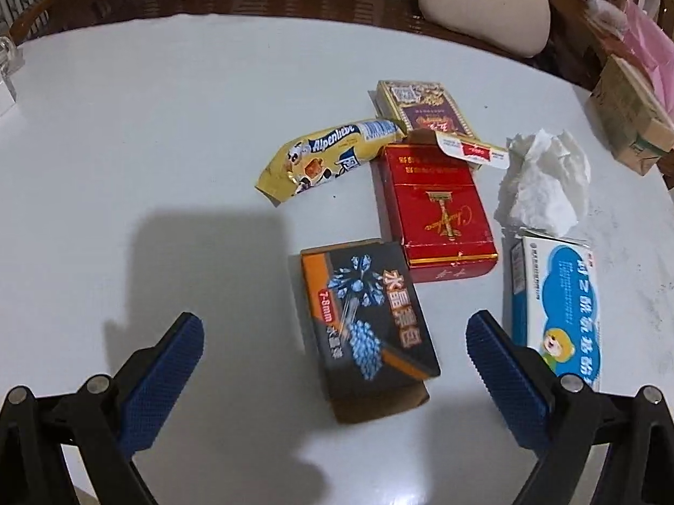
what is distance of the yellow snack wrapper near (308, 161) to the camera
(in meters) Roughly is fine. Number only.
0.20
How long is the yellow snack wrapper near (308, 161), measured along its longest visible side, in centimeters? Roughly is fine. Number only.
10
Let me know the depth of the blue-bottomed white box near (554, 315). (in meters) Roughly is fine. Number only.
0.15
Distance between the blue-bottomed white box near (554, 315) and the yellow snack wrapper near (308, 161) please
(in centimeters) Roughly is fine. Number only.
17
